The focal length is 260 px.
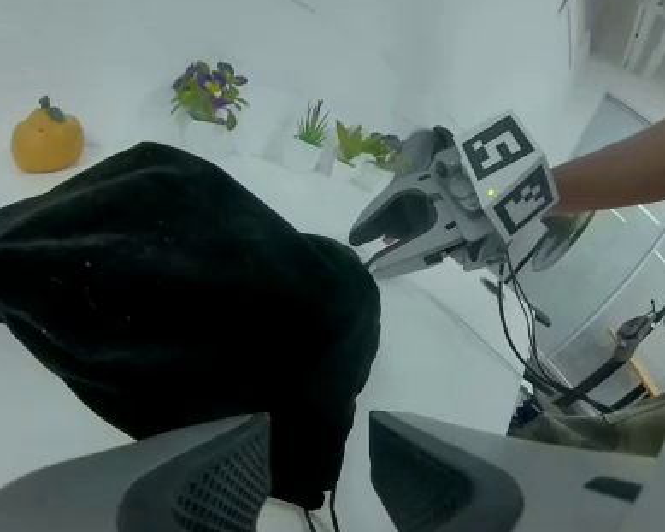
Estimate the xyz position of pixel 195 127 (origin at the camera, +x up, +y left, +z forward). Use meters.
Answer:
(0.217, 0.206, 0.347)

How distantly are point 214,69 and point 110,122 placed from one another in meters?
0.188

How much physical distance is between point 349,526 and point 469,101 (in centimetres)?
123.3

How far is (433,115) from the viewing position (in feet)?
2.641

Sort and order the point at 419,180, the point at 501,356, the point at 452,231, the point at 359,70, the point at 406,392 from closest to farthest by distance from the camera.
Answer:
the point at 406,392, the point at 452,231, the point at 419,180, the point at 501,356, the point at 359,70

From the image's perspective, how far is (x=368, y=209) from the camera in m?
0.291

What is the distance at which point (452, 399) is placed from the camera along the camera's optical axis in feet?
0.726

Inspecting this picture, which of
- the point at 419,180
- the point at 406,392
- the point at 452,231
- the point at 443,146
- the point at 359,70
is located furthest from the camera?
the point at 443,146

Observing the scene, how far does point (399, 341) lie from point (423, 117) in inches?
31.86

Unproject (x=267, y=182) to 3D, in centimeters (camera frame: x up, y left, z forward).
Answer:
(14.9, 11.3, 44.1)

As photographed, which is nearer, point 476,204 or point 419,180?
point 476,204

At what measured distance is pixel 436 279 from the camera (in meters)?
0.406

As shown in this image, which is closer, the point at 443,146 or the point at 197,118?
the point at 197,118

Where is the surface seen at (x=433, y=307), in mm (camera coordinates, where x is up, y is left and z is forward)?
(-54, -137, 337)

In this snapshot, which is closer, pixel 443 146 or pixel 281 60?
pixel 281 60

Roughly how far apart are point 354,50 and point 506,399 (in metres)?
0.692

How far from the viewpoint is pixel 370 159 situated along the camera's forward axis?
1.991 ft

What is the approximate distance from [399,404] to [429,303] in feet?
0.588

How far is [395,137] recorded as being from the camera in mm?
598

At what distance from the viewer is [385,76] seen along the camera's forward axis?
58.2 cm

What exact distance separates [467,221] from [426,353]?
5.48 inches

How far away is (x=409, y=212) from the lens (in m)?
0.290

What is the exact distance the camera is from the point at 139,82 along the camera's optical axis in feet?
0.960
